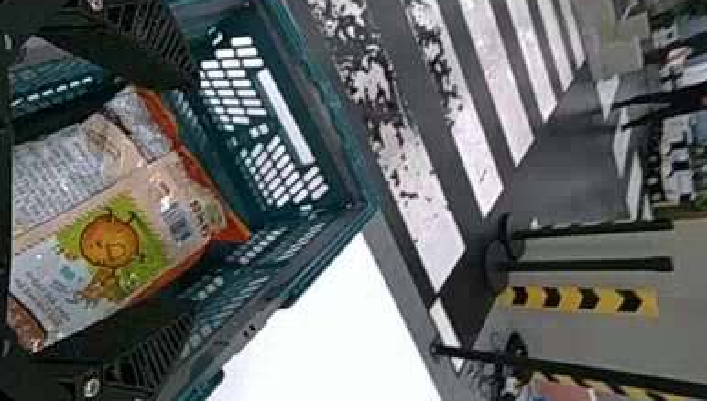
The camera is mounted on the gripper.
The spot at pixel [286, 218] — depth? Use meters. Measured from the camera, the spot at pixel [286, 218] is 0.410 meters away.
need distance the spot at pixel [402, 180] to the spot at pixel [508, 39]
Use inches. Straight-line distance, the spot at pixel [402, 180] to the spot at pixel [508, 39]: 81.8 inches.
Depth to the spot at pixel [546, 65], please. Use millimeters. The depth of the spot at pixel [546, 65] is 3929 millimeters.
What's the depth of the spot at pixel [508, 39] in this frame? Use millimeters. The spot at pixel [508, 39] lies at roughly 3249 millimeters from the camera.
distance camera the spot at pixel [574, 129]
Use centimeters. In camera coordinates, the spot at pixel [574, 129] has a depth of 439.0 centimeters.
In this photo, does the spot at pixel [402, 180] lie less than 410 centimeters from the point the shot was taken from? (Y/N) Y
